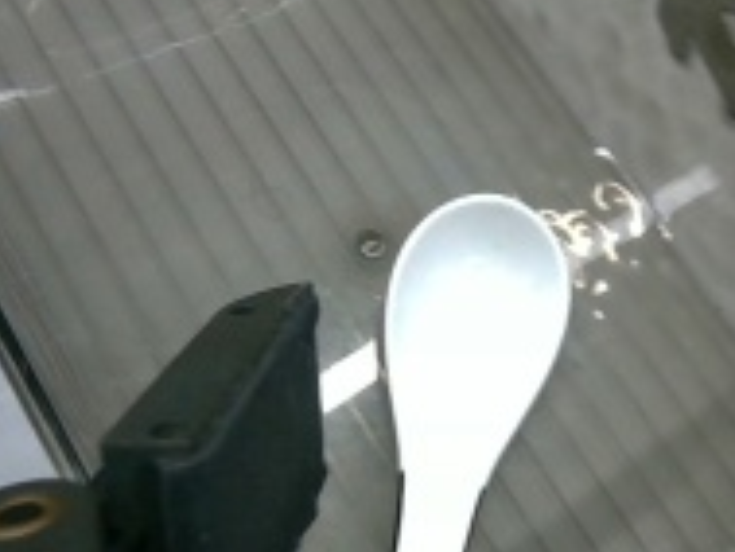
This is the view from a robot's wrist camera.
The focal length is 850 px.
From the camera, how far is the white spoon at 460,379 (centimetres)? Estimated at 19.1 cm.
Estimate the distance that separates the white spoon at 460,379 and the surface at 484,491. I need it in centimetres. Roughly 2.8 cm in a straight line.
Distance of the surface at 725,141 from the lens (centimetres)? The surface at 725,141 sits about 23.6 cm away.
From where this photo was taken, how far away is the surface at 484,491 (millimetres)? I'd say 196 mm.
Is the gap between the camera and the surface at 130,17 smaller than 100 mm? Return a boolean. false
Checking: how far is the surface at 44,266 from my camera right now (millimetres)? Close to 211 mm.
